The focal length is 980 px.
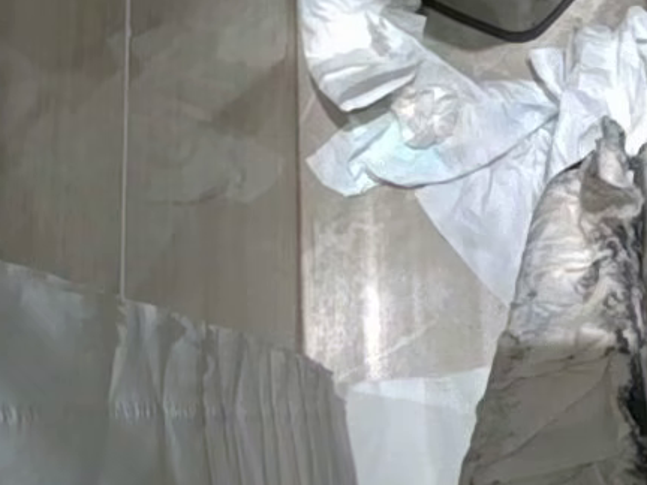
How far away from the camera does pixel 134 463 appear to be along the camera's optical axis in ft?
0.721

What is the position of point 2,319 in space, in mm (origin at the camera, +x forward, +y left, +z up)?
(171, 50, -12)

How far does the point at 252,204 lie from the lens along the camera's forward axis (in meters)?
0.645

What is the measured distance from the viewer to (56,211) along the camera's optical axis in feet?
1.326

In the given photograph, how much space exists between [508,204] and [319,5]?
20.8 cm

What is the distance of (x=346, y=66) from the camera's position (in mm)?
722

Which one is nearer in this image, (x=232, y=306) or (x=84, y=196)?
(x=84, y=196)

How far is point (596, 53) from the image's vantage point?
26.58 inches

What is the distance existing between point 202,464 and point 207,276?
295 millimetres

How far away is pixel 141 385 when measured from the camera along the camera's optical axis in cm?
22.9

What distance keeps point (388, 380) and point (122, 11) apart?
0.347 metres

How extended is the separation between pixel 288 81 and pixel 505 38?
167 millimetres

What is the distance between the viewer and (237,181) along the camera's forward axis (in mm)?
615

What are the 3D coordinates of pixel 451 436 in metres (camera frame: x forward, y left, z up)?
(0.695, -0.093, -0.140)

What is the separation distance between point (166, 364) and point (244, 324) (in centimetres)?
36.2

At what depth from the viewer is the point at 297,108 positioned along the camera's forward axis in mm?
759

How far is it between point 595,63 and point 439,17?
13.9 centimetres

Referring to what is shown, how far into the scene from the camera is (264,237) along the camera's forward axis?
662 mm

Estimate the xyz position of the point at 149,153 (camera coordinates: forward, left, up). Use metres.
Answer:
(0.492, 0.080, 0.043)
